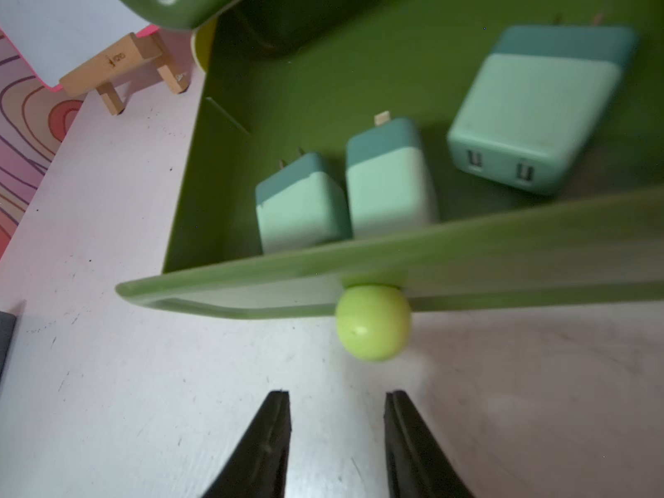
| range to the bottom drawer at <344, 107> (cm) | 14.0 |
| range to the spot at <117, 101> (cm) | 38.9 |
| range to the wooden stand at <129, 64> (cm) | 29.0 |
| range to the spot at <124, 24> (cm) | 27.6 |
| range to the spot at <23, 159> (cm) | 50.8 |
